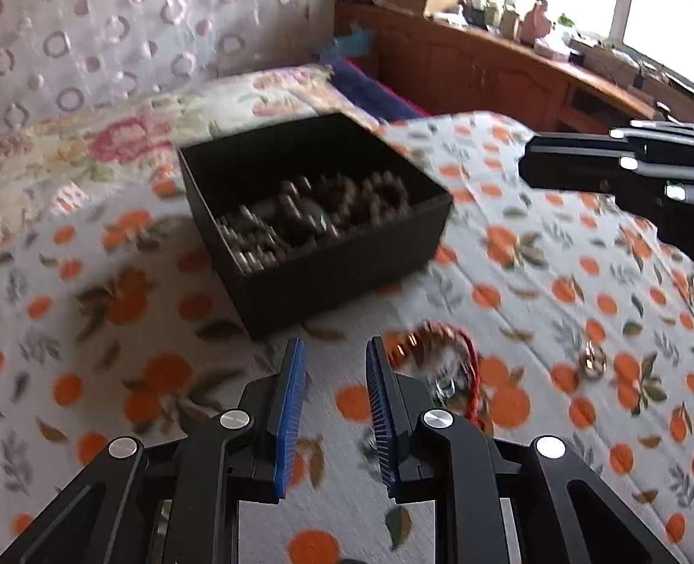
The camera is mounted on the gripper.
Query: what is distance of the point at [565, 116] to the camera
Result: 1060 mm
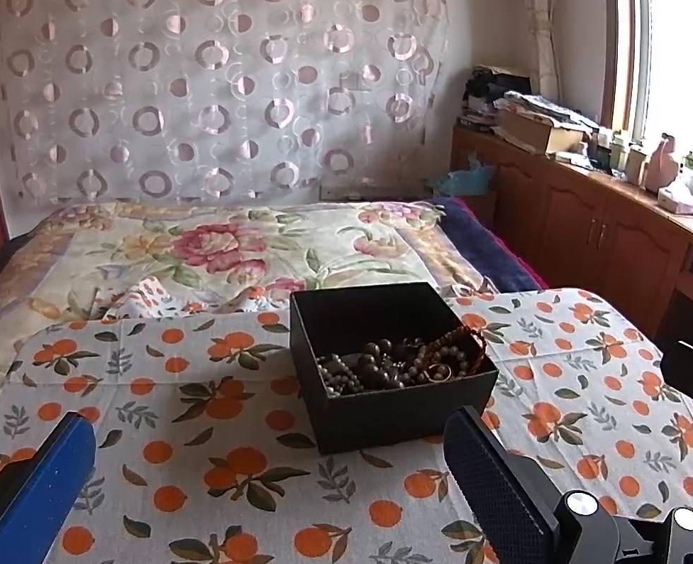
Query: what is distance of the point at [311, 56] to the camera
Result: 1901 mm
